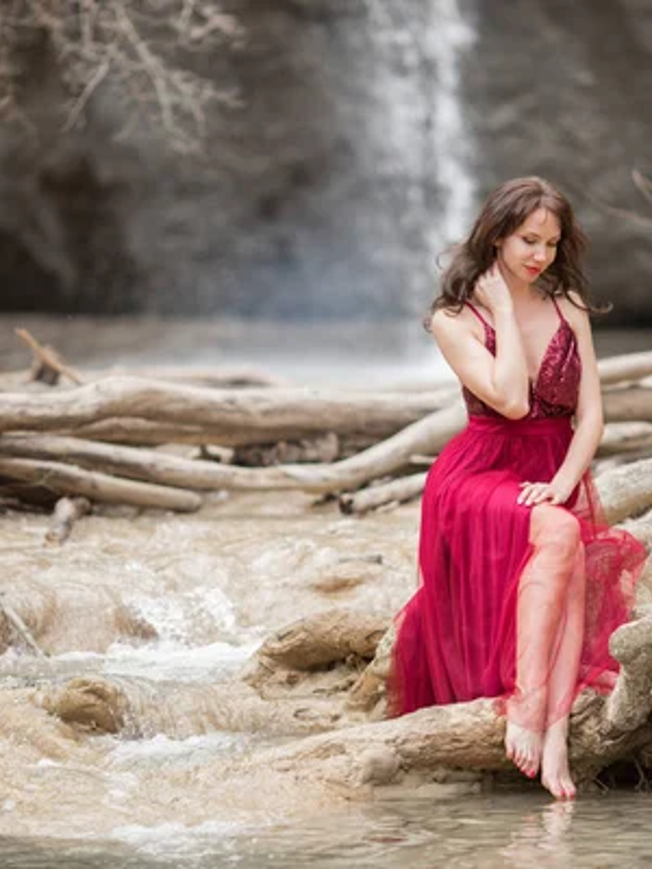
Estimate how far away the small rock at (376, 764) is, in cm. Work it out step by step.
Endpoints: (358, 765), (400, 765)
Actual size ≈ 11.8 cm
Size in pixels = 400 - 358 = 42 px
Focal length ≈ 3820 px
Distance from the camera = focal length · actual size / size in pixels = 3820 · 11.8 / 42 = 1073.2 cm
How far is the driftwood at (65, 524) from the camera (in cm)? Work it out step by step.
Endpoints: (82, 497), (45, 542)
Actual size ≈ 26.3 cm
Size in pixels = √((82 - 45)² + (542 - 497)²) = 58 px
Distance from the camera = focal length · actual size / size in pixels = 3820 · 26.3 / 58 = 1732.2 cm
